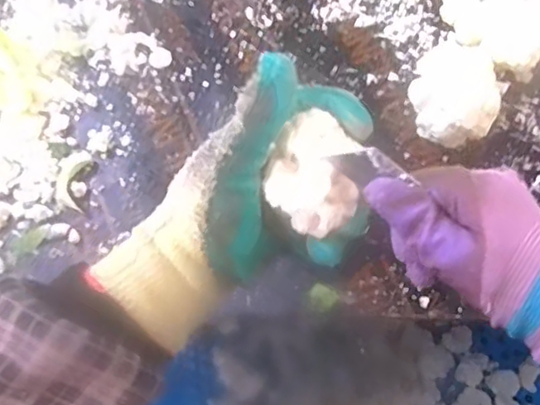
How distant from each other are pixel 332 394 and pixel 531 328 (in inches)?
20.10

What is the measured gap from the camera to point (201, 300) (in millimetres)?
351

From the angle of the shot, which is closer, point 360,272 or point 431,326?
point 360,272

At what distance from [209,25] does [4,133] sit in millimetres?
208

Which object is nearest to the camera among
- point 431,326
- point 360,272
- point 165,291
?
point 165,291

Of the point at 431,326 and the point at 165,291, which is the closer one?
the point at 165,291

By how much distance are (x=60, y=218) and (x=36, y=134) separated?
8.1 cm

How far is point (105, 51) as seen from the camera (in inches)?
24.00

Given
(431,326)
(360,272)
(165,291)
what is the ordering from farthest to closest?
(431,326)
(360,272)
(165,291)

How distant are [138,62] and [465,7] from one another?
302 mm

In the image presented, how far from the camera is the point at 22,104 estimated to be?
589mm

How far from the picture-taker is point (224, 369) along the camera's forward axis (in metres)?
0.835

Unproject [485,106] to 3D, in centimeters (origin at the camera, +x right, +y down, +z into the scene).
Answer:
(17.3, -7.6, 46.5)

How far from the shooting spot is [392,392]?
2.410 ft

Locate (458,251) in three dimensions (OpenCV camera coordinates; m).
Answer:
(0.097, 0.025, 0.292)

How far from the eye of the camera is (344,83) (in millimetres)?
560

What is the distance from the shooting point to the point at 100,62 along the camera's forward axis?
607mm

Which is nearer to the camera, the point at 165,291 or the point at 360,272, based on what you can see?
the point at 165,291

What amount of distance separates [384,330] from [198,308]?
1.635ft

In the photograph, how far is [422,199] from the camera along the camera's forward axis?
30.4cm

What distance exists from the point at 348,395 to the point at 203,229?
49.1 cm

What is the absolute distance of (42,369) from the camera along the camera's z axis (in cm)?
31.0

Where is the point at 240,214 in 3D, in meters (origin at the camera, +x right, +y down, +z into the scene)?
(-0.014, 0.008, 0.338)
